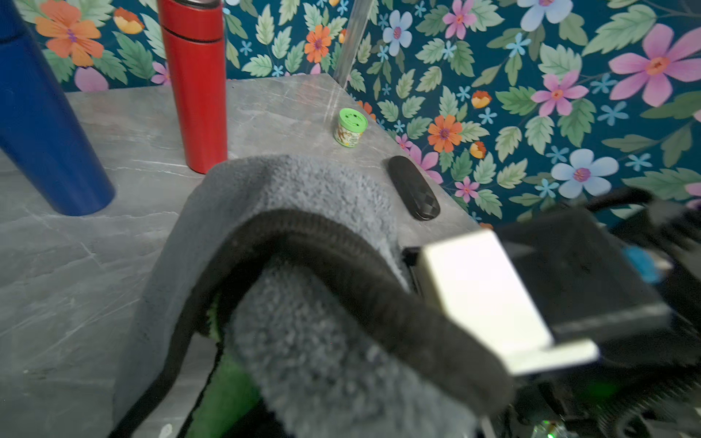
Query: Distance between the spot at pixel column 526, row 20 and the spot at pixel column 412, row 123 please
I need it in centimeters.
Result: 27.1 centimeters
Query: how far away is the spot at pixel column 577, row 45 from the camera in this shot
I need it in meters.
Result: 0.406 meters
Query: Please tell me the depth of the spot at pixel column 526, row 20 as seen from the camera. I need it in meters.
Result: 0.442 meters
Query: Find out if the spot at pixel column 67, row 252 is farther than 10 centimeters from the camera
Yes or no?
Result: yes
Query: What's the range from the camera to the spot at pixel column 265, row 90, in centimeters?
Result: 53.6 centimeters
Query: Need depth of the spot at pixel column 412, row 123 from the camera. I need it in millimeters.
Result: 650 millimeters
